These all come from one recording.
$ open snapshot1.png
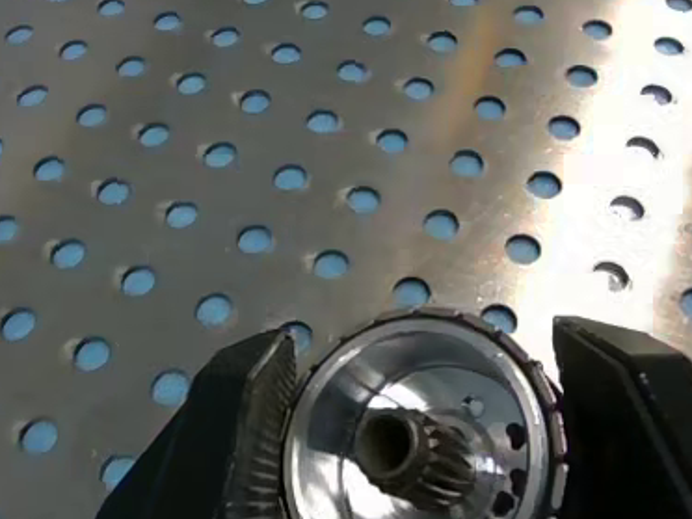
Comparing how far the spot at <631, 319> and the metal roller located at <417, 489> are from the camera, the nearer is the metal roller located at <417, 489>.
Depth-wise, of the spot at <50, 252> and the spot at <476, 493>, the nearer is the spot at <476, 493>.
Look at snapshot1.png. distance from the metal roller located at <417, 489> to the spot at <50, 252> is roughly 3.6 in
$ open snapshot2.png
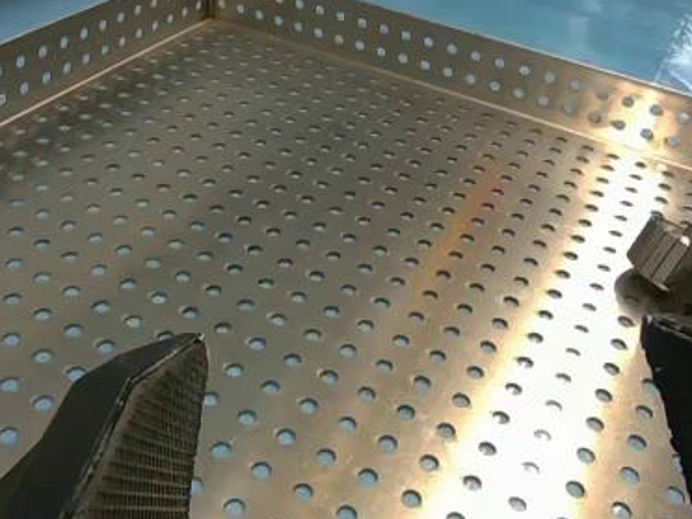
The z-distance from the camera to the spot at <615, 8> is 23.1 in.
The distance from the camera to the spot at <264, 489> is 8.3 in.
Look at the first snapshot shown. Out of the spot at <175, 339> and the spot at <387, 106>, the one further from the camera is the spot at <387, 106>.
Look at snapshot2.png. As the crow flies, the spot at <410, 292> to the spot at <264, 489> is 3.9 in.
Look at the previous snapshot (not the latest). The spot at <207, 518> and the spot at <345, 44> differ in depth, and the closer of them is the spot at <207, 518>.
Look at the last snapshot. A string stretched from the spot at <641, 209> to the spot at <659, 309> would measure 2.9 in.
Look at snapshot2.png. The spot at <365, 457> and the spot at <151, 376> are 5.8 in apart.
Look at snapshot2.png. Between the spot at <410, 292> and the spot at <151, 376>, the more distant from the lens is the spot at <410, 292>.
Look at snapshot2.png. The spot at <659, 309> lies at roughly 11.4 in from the camera.
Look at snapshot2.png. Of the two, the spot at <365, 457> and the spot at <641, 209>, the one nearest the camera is the spot at <365, 457>.
